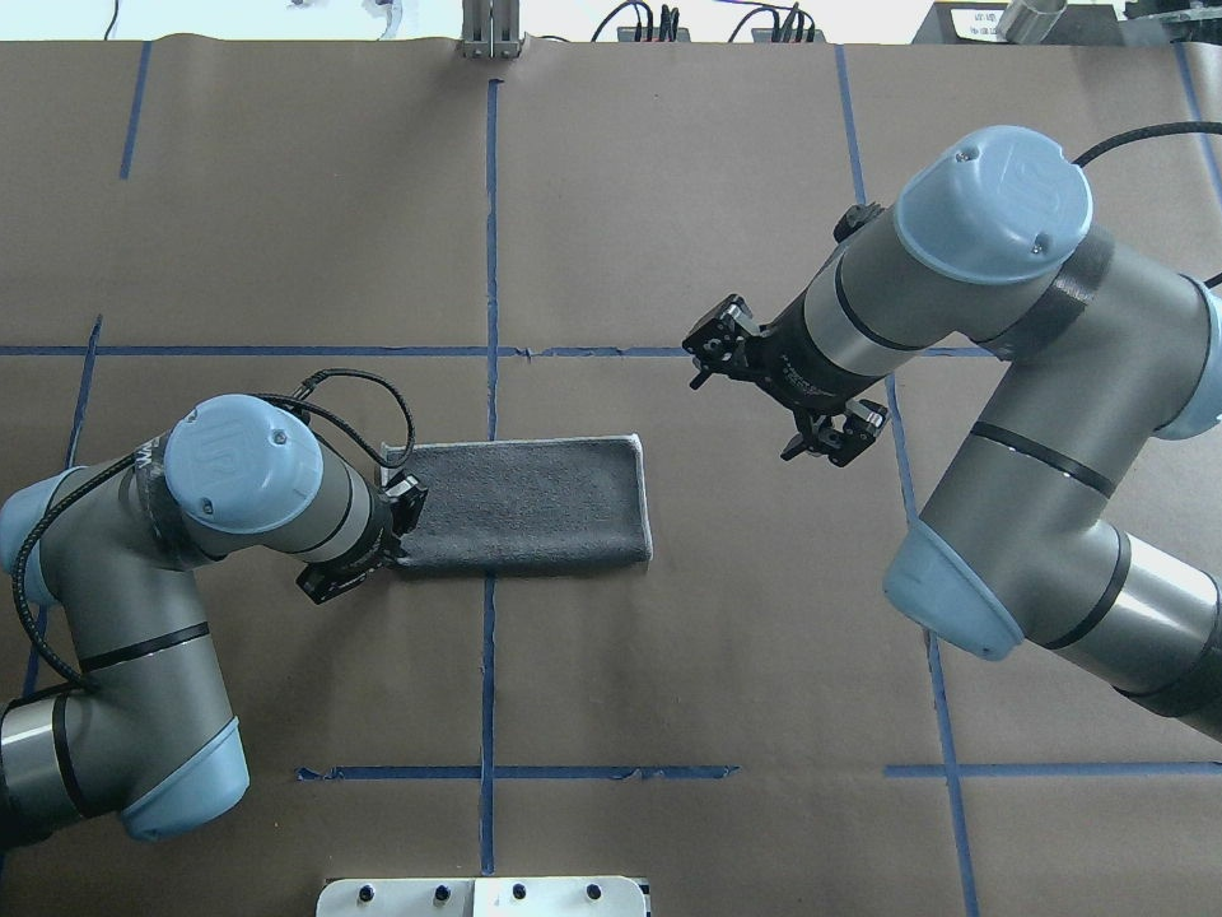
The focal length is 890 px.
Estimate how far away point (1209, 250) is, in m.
0.944
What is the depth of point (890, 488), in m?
0.849
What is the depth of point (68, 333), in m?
0.897
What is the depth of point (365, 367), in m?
0.886
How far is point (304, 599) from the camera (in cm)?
80.6
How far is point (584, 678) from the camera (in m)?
0.784
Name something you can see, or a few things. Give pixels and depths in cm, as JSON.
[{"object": "small metal cup", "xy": [1024, 22], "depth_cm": 107.9}, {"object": "aluminium frame post", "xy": [490, 29], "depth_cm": 99.2}]
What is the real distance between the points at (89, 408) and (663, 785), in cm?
64.1
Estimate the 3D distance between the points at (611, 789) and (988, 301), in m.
0.497
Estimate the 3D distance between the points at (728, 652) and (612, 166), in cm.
53.5
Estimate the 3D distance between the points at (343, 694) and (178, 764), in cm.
28.1
